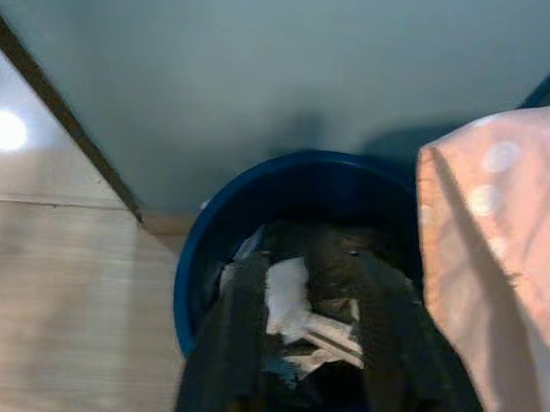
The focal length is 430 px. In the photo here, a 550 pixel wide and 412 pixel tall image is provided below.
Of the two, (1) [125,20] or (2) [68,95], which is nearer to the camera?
(1) [125,20]

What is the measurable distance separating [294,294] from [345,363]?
0.355 feet

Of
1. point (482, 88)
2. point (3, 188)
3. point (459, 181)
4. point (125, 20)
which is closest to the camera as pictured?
point (459, 181)

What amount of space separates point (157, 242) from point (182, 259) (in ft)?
1.047

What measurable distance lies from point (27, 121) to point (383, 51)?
0.736 m

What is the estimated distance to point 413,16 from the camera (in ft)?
1.001

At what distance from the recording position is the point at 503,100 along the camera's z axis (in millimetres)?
386

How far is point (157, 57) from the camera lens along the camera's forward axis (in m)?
0.354

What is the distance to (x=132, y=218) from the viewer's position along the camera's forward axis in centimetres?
73.8

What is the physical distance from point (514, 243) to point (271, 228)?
0.388 meters

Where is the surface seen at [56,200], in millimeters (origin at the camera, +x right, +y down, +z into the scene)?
(-386, -9, 750)

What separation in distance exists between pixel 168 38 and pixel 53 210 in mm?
529

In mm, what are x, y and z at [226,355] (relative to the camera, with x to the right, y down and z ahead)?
(-8, 25, 71)

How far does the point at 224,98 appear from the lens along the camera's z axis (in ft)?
1.319

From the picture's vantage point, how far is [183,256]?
0.423 meters

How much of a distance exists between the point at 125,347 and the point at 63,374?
3.83 inches

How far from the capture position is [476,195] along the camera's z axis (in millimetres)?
190

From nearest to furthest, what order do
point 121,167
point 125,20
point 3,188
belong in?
1. point 125,20
2. point 121,167
3. point 3,188

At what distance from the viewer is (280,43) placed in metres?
0.335

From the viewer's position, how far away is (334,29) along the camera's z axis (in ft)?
1.047

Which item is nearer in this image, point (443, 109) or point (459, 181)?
point (459, 181)

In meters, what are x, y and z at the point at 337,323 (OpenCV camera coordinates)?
(0.073, 0.138, 0.502)

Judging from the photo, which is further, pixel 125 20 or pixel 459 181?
pixel 125 20
